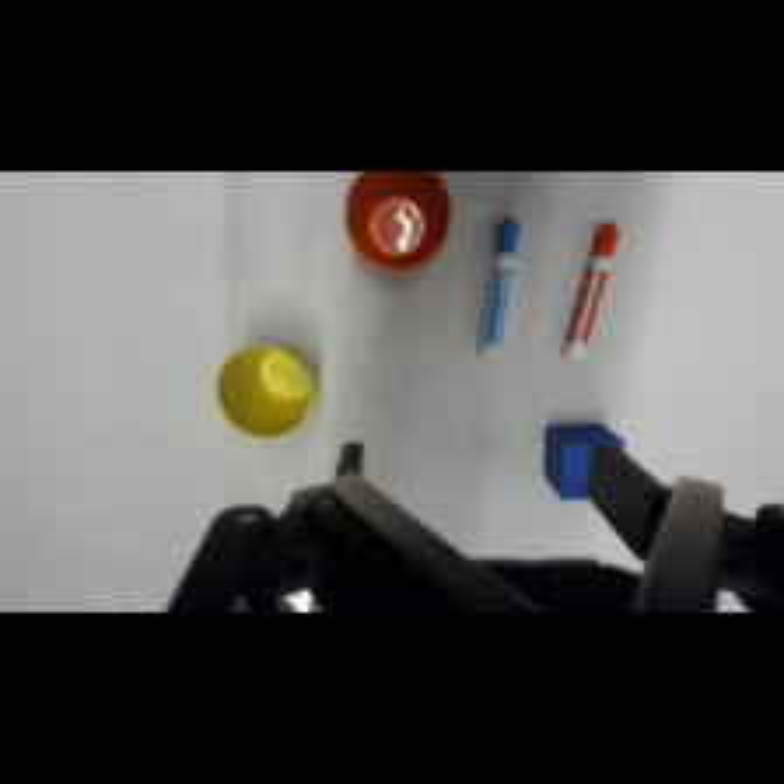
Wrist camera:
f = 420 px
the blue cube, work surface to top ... 0.059 m
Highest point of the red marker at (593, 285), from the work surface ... 0.021 m
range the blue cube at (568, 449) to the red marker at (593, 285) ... 0.149 m
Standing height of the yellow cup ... 0.066 m
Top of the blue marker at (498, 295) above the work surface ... 0.018 m
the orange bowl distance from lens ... 0.381 m
